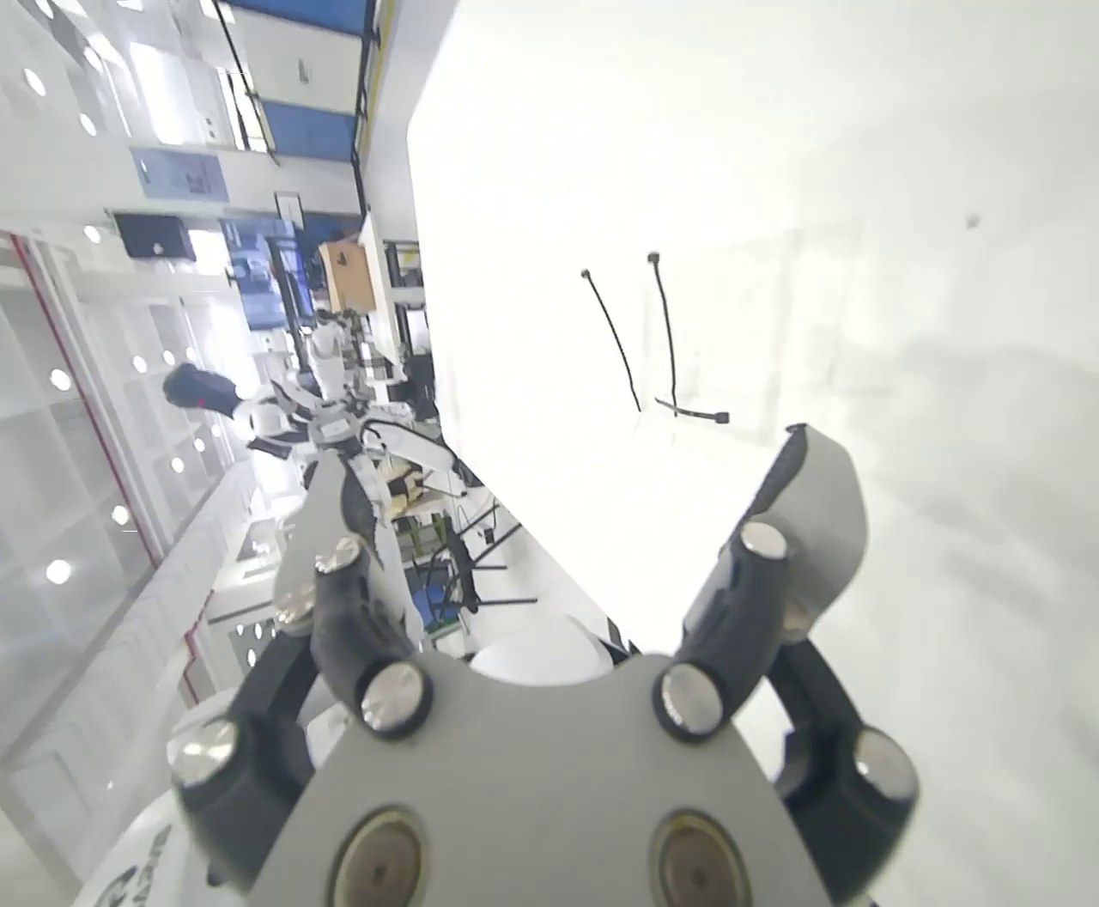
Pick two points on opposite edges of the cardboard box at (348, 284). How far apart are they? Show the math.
True size ≈ 33.6 cm
Opposite edges: (340, 240), (354, 310)
Size in the image = √((354 - 340)² + (310 - 240)²) = 71 px
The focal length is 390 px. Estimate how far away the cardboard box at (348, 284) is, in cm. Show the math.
Distance from the camera = focal length · true size / size in the image = 390 · 33.6 / 71 = 184.6 cm
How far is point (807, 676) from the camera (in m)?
0.078
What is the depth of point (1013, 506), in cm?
11.6
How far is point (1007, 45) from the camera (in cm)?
10.1
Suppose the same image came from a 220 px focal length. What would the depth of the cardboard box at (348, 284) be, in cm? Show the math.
Distance from the camera = focal length · true size / size in the image = 220 · 33.6 / 71 = 104.1 cm
